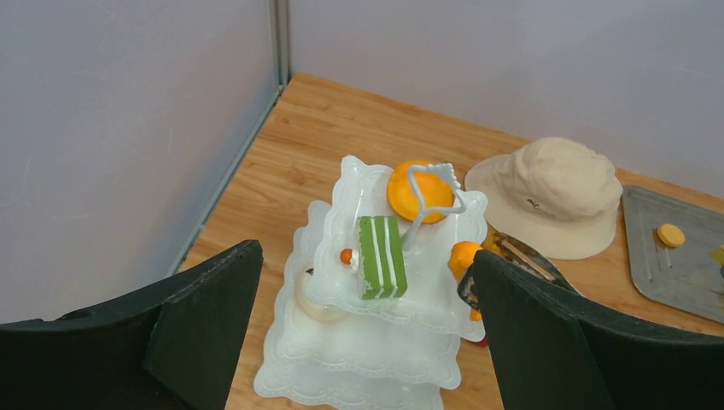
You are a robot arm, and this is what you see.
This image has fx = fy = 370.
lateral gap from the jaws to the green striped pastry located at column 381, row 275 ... right: 0.4 inches
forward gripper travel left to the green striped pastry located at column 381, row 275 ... 2.4 inches
